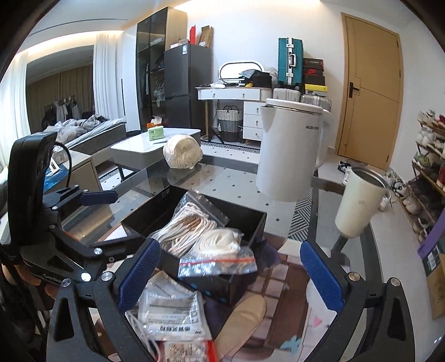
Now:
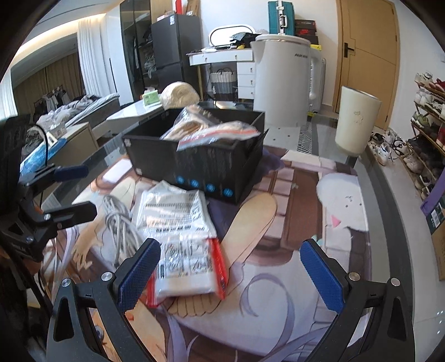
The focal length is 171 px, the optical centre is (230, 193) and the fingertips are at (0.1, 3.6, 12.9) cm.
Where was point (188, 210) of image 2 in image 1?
[187, 312]
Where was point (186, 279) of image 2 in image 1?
out of view
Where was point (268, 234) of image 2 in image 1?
[255, 335]
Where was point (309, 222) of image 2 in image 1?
[293, 323]
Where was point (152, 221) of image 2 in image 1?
[156, 320]
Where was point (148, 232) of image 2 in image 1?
[152, 329]
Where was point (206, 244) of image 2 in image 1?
[203, 346]
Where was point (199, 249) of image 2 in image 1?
[197, 351]
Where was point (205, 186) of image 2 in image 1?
[203, 290]
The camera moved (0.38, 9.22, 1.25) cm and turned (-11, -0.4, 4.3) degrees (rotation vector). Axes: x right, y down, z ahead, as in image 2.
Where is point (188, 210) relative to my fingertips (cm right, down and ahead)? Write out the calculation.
Match in image 1: (187, 312)
Lens distortion: too large to triangulate
Depth by eye ≈ 17.0 cm
Right of the camera ≈ -4.3 cm
Down from the camera ≈ 1.8 cm
Offset = (right, down, depth) − fingertips = (-4.3, 1.8, 17.0) − (0.1, 3.6, 12.9) = (-4.4, -1.8, 4.1) cm
Between the fingers? no
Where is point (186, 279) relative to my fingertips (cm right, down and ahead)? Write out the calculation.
Match in image 1: out of view, so can't triangulate
Depth by eye ≈ 11.2 cm
Right of the camera ≈ -3.3 cm
Down from the camera ≈ 6.4 cm
Offset = (right, down, depth) − fingertips = (-3.3, 6.4, 11.2) − (0.1, 3.6, 12.9) = (-3.4, 2.8, -1.7) cm
Between the fingers? no
